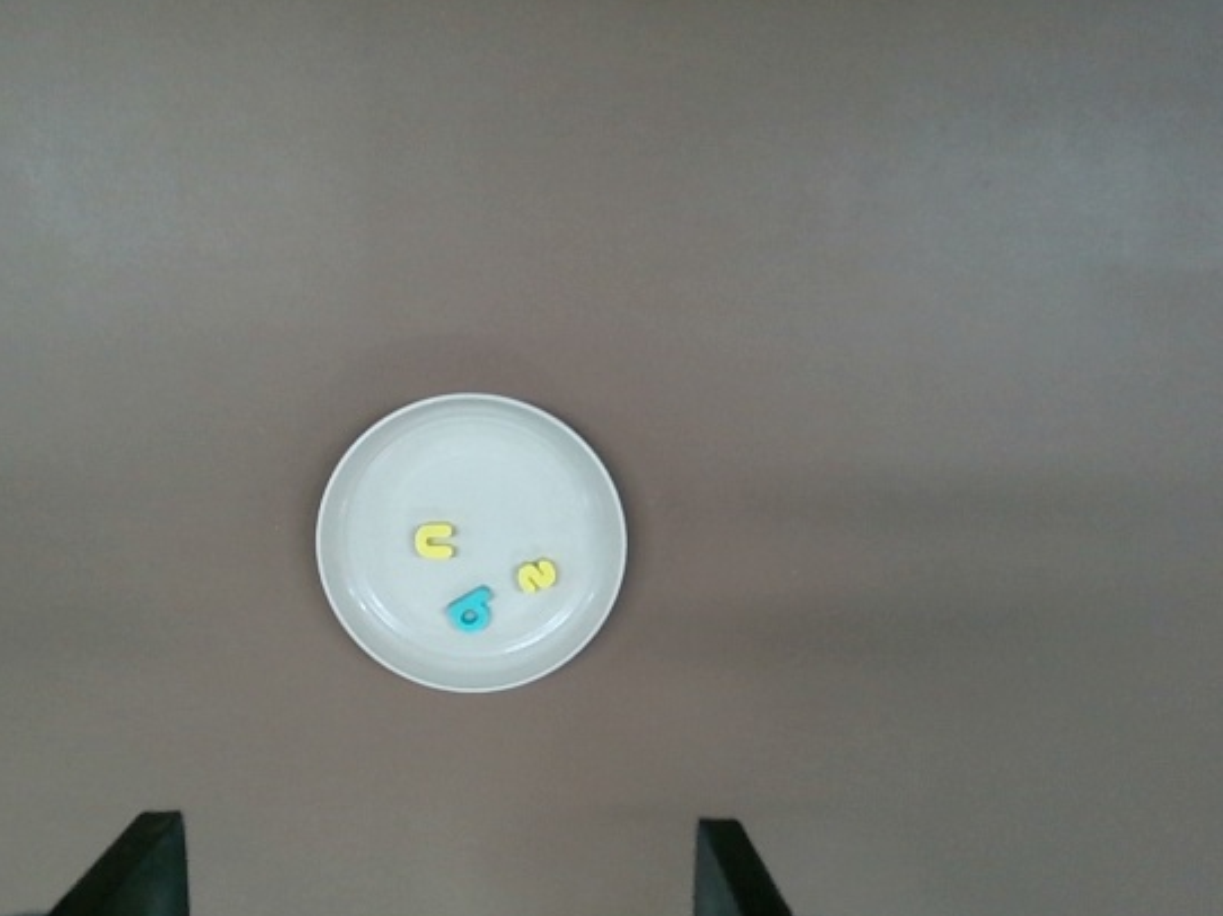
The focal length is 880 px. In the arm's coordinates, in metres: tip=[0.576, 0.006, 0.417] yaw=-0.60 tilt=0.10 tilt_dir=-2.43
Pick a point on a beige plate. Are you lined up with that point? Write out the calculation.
Beige plate: at (459, 459)
Where the gripper would land: (498, 479)
Error right in the picture: about -0.025 m
Error up in the picture: about 0.014 m
Picture right, in the arm's axes = (cos(yaw), sin(yaw)) = (cos(-0.60), sin(-0.60)) = (0.825, -0.565)
Picture up, in the arm's axes = (-sin(yaw), cos(yaw)) = (0.565, 0.825)
Move = error right * picture right + error up * picture up = -0.025 * (0.825, -0.565) + 0.014 * (0.565, 0.825) = (-0.013, 0.026) m
New position = tip + move = (0.576, 0.006) + (-0.013, 0.026) = (0.563, 0.032) m
Length of the move = sqrt((-0.013)^2 + 0.026^2) = 0.029 m
Lined up (within 0.02 m)? 0.029 >= 0.02, so no
